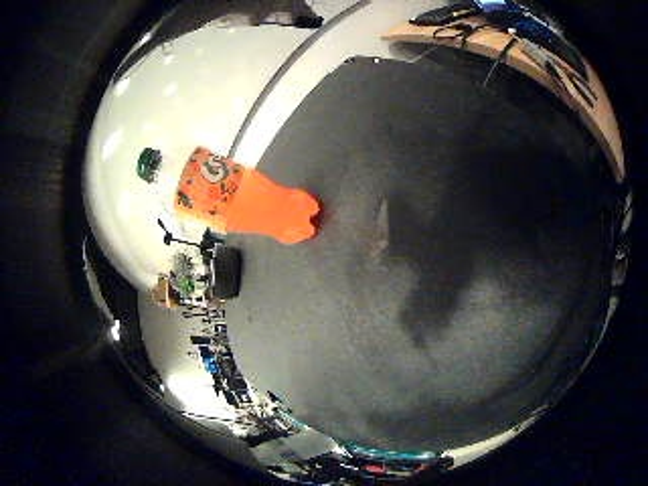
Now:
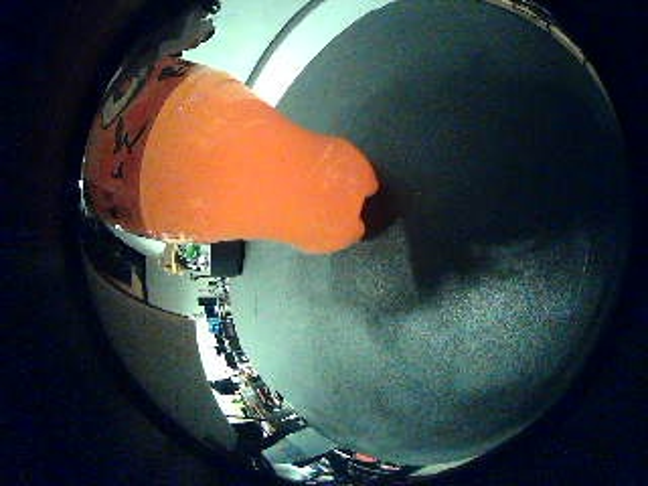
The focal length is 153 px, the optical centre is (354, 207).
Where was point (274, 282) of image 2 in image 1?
[263, 287]
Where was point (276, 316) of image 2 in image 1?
[265, 312]
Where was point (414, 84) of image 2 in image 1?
[326, 162]
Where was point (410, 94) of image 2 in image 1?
[323, 169]
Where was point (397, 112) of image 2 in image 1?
[317, 180]
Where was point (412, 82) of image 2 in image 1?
[325, 160]
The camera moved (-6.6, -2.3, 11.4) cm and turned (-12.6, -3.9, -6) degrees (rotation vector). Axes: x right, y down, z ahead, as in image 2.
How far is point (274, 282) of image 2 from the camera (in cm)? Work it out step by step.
Match in image 1: (263, 287)
Lens distortion: too large to triangulate
Estimated depth ~ 18.4 cm
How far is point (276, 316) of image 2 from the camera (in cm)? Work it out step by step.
Match in image 1: (265, 312)
Lens distortion: too large to triangulate
Estimated depth ~ 16.9 cm
